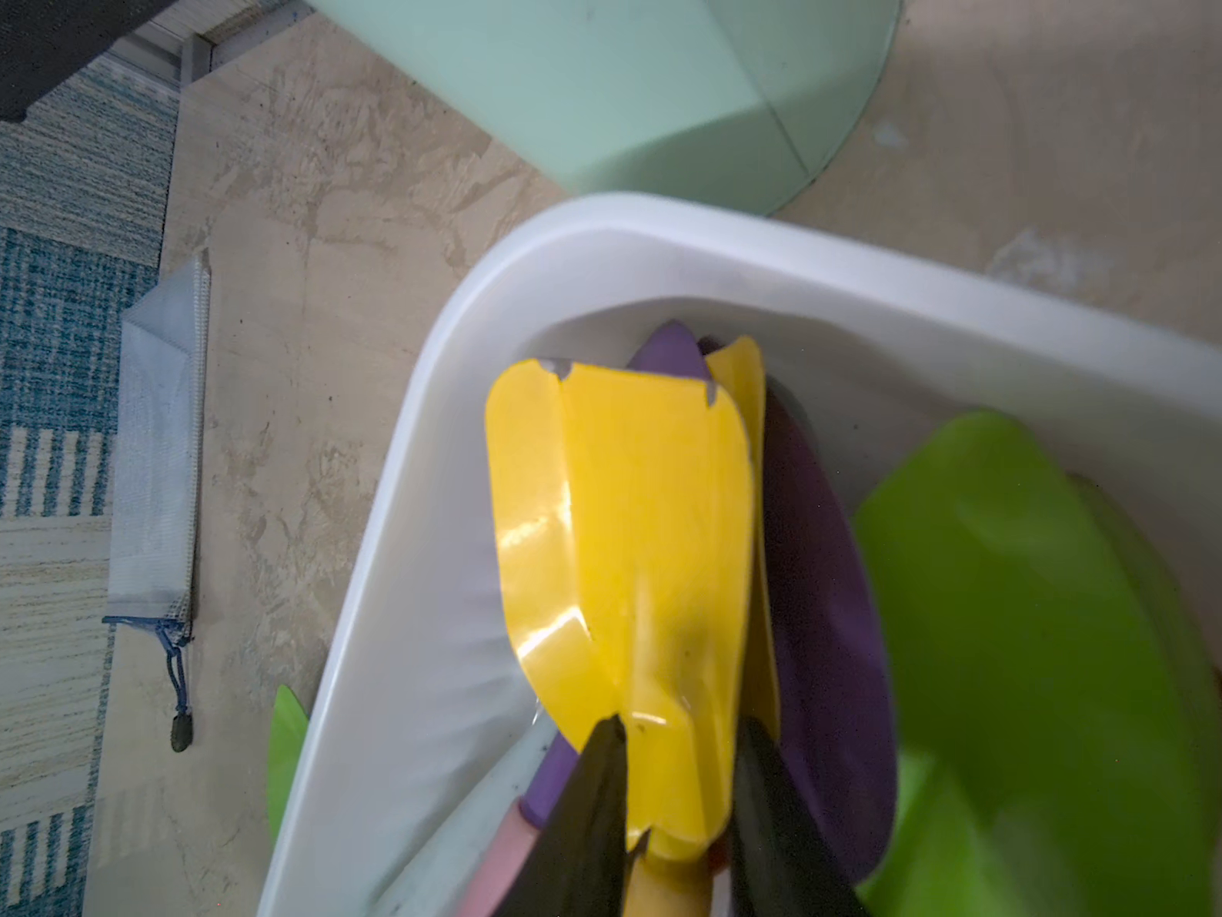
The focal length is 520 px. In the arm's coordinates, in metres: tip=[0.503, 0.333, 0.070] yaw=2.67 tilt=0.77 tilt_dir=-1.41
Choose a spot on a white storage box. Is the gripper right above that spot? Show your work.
White storage box: pixel (404, 720)
Going straight down, the gripper lands at: (677, 754)
Offset right in the picture ≈ -0.090 m
Offset up in the picture ≈ -0.010 m, ignoring height (the point only appears above the landing spot because of the viewpoint)
Picture right, in the arm's axes = (cos(yaw), sin(yaw)) = (cos(2.67), sin(2.67)) = (-0.891, 0.454)
Picture up, in the arm's axes = (-sin(yaw), cos(yaw)) = (-0.454, -0.891)
Move = offset right × picture right + offset up × picture up = -0.090 × (-0.891, 0.454) + (-0.010) × (-0.454, -0.891) = (0.085, -0.032) m
Target = tip + move = (0.503, 0.333) + (0.085, -0.032) = (0.588, 0.301) m
Length of the move = √(0.085² + (-0.032)²) = 0.091 m
Lined up (within 0.02 m)? 0.091 ≥ 0.02, so no
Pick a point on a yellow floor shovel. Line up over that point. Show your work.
Yellow floor shovel: pixel (619, 453)
Going straight down, the gripper lands at: (677, 754)
Offset right in the picture ≈ 0.000 m
Offset up in the picture ≈ 0.049 m
Picture right, in the arm's axes = (cos(yaw), sin(yaw)) = (cos(2.67), sin(2.67)) = (-0.891, 0.454)
Picture up, in the arm's axes = (-sin(yaw), cos(yaw)) = (-0.454, -0.891)
Move = offset right × picture right + offset up × picture up = 0.000 × (-0.891, 0.454) + 0.049 × (-0.454, -0.891) = (-0.022, -0.044) m
Target = tip + move = (0.503, 0.333) + (-0.022, -0.044) = (0.481, 0.289) m
Length of the move = √((-0.022)² + (-0.044)²) = 0.049 m
Lined up before the move (within 0.02 m)? 0.049 ≥ 0.02, so no
